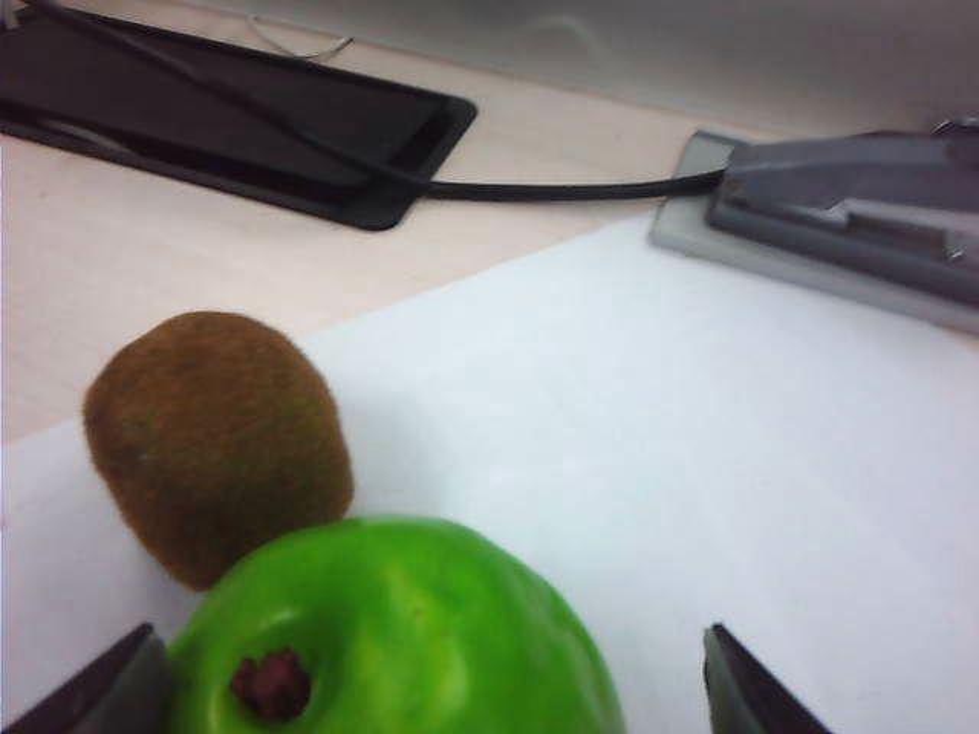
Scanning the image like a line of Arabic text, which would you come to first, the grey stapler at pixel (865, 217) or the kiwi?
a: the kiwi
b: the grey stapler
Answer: b
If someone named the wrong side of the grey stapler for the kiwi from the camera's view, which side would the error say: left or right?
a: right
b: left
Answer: a
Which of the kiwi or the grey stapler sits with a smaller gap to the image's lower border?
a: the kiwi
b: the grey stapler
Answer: a
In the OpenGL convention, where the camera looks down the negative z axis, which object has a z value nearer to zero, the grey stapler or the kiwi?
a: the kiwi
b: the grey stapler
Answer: a
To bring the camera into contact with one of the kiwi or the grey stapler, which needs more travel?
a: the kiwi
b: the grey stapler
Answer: b
